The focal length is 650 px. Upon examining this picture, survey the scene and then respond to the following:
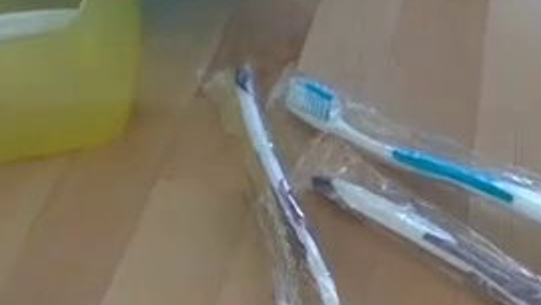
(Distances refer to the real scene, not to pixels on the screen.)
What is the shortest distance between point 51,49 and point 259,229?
11.4cm

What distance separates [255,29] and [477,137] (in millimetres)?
144

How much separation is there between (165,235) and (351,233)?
80mm

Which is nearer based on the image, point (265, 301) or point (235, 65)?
point (265, 301)

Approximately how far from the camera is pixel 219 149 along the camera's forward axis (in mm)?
312

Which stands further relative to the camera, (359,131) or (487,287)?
(359,131)

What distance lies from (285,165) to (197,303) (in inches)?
2.95

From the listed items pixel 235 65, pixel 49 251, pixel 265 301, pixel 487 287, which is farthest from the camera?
pixel 235 65

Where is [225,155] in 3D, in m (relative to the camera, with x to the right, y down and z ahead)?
(-0.019, 0.002, 0.308)

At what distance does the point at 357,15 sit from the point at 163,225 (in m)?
0.161

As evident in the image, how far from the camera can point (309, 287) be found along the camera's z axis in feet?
0.808

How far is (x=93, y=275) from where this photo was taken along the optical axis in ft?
0.905

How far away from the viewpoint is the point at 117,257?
279 mm

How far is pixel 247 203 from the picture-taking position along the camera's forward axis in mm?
286

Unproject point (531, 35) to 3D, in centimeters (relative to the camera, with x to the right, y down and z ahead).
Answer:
(13.4, -6.0, 32.6)

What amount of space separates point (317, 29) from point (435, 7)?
0.065m

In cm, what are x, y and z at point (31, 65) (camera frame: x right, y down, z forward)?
(-9.7, -3.4, 29.3)

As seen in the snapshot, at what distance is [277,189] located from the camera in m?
0.279

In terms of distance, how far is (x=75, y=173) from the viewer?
320mm

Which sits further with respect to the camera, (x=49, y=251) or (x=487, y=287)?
(x=49, y=251)

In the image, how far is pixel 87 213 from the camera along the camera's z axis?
30.0 cm

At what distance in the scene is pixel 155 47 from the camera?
0.375 m

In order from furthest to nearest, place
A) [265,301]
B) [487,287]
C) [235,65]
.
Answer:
[235,65] > [265,301] > [487,287]
